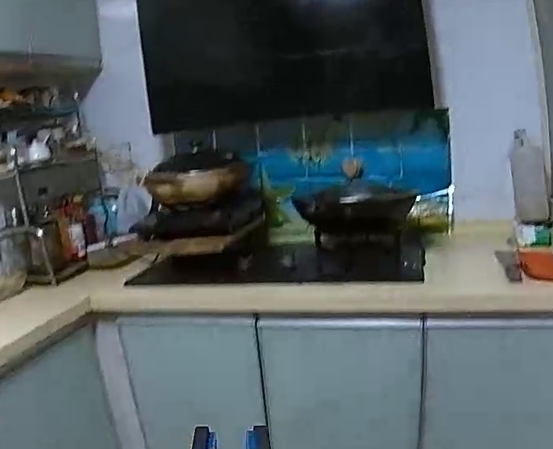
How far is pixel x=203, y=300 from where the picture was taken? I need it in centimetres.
I'd estimate 113.6 cm.
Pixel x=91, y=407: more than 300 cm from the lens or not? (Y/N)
N
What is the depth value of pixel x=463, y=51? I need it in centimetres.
I'd estimate 138.5 cm.
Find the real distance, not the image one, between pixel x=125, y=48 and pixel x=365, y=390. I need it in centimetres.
It comes to 134.1 cm.
